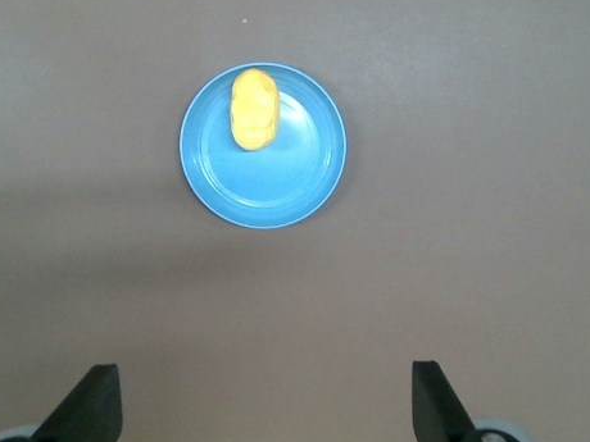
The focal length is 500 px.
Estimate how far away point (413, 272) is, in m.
0.642
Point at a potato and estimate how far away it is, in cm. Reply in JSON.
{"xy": [254, 110], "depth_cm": 55.0}
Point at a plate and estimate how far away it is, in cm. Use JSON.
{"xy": [296, 182], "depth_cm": 61.5}
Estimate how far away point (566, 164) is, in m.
0.625
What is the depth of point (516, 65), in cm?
60.5
